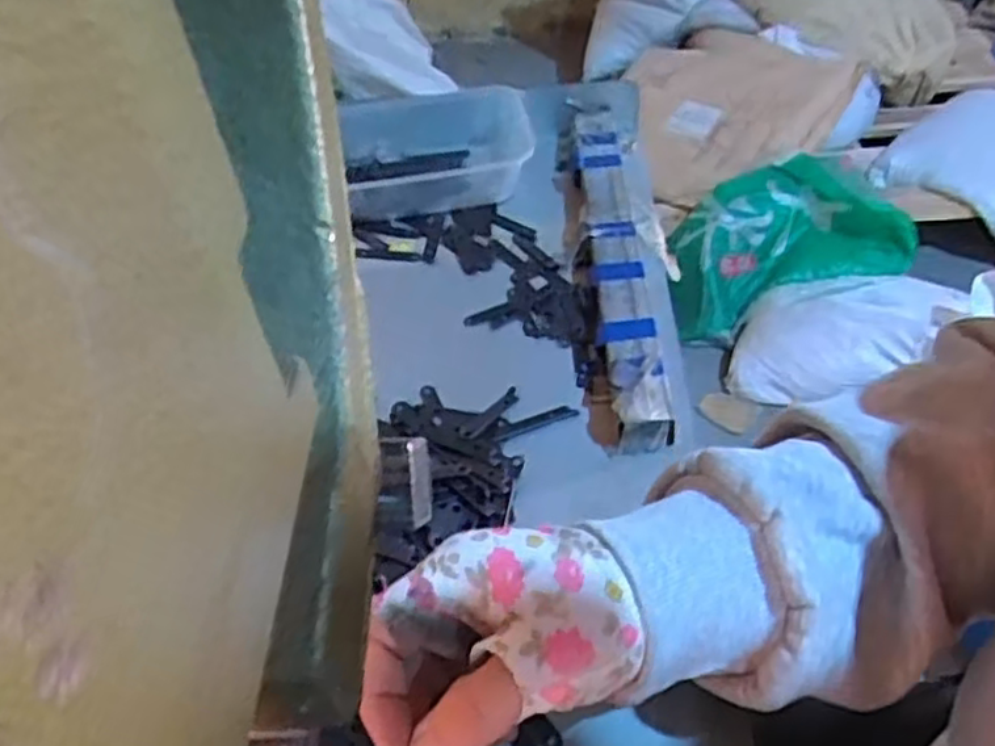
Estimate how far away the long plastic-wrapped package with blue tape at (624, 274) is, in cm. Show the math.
Edges: (600, 102), (640, 452)
True size ≈ 22.6 cm
Size in the image = √((640 − 600)² + (452 − 102)²) = 352 px
Focal length ≈ 900 px
Distance = focal length × true size / size in the image = 900 × 22.6 / 352 = 57.8 cm
